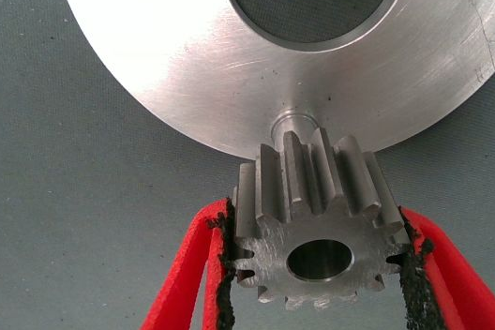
Input: Planning a pinch grasp on the gear near (320, 225): how wide is it?
[A] 19 mm
[B] 11 mm
[C] 6 mm
[D] 35 mm
Output: D
Input: Tell me the distance between the camera and the gear near (320, 225).
[A] 41 mm
[B] 140 mm
[C] 76 mm
[D] 23 mm
Output: C
Input: The gear near (320, 225) and the round silver disc near (157, 14): distance?
[A] 36 mm
[B] 74 mm
Output: B
Input: Find the distance between the round silver disc and the camera.
[A] 104 mm
[B] 147 mm
Output: A
